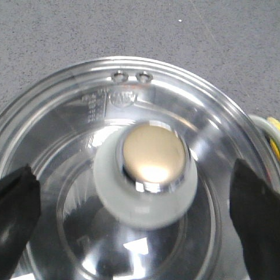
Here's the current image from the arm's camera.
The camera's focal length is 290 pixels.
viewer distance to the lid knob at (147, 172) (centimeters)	16.3
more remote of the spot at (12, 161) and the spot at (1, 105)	spot at (1, 105)
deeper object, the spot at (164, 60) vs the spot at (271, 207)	spot at (164, 60)
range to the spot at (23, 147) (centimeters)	23.3
